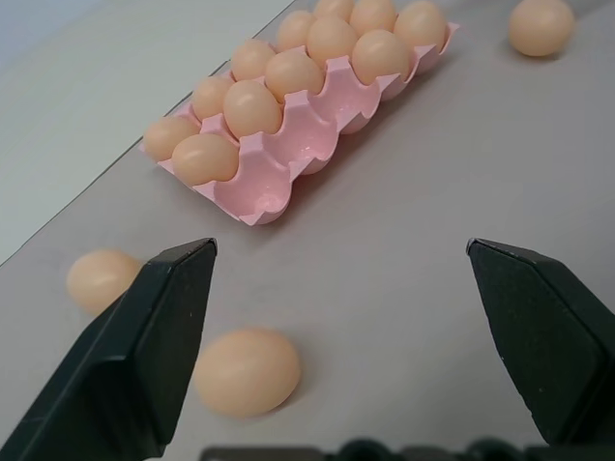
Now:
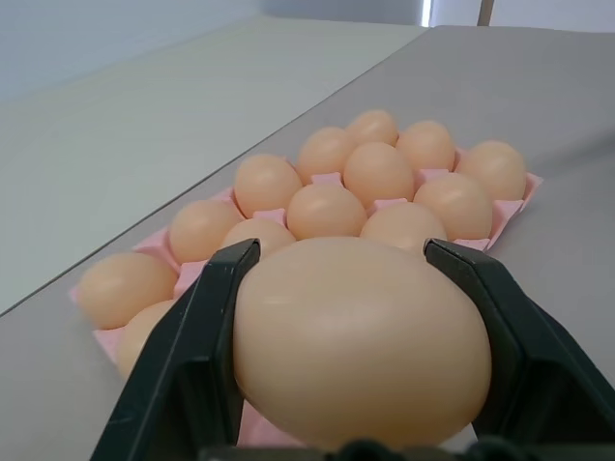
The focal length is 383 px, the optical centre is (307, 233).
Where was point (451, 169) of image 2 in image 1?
[389, 28]
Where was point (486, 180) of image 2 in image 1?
[411, 33]
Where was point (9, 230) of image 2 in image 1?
[85, 127]
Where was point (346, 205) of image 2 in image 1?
[304, 65]
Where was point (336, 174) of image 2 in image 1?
[303, 46]
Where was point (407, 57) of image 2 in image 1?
out of view
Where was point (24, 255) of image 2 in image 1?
[101, 141]
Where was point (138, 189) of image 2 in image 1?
[167, 86]
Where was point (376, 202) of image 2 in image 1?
[327, 61]
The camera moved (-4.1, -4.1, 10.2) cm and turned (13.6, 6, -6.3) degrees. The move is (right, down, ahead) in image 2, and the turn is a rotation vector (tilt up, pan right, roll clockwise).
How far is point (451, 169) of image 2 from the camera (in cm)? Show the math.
Match in image 1: (389, 28)
Lens distortion: small
With the camera's turn undone = (389, 28) rotated by (-13.6, -6, 6.3) degrees = (357, 143)
Disparity in x = 357 - 451 = -94 px
Pixels from centre = 357 - 307 = 50 px
Depth = (focal length × move right - pixels from centre × move ahead) / disparity = (383 × (-4.1) - 50 × 10.2) / (-94) = (-1570.3 - 510) / (-94) = -2080.3 / (-94) = 22.1 cm
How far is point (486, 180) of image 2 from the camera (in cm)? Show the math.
Match in image 1: (411, 33)
Lens distortion: small
With the camera's turn undone = (411, 33) rotated by (-13.6, -6, 6.3) degrees = (376, 150)
Disparity in x = 376 - 486 = -110 px
Pixels from centre = 376 - 307 = 69 px
Depth = (focal length × move right - pixels from centre × move ahead) / disparity = (383 × (-4.1) - 69 × 10.2) / (-110) = (-1570.3 - 703.8) / (-110) = -2274.1 / (-110) = 20.7 cm
